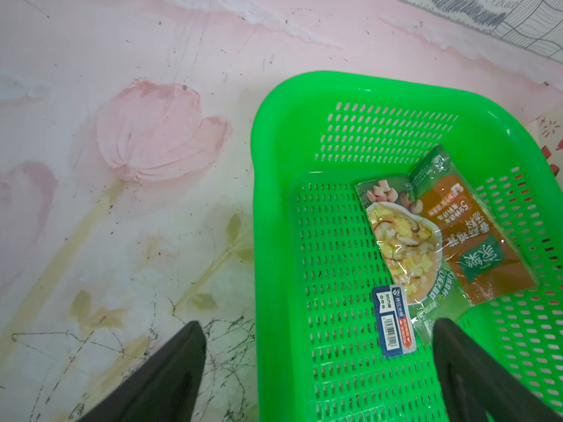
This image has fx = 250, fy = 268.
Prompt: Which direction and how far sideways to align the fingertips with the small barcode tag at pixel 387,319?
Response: Maybe 6.3 cm to the right.

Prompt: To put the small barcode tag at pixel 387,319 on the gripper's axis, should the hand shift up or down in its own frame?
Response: It's down.

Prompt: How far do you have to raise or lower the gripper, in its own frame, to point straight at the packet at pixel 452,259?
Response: Move 8.5 cm down.

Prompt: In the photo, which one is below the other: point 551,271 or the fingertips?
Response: The fingertips appear below point 551,271 in the photo.

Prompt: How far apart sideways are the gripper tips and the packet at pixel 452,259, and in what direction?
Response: Close to 13.5 cm to the right.

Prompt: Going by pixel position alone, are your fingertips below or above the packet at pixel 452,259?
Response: The fingertips appear below the packet at pixel 452,259 in the image.

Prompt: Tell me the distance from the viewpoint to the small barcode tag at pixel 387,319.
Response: About 23.2 cm from the camera.

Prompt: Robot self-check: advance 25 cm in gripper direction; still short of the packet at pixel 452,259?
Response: No

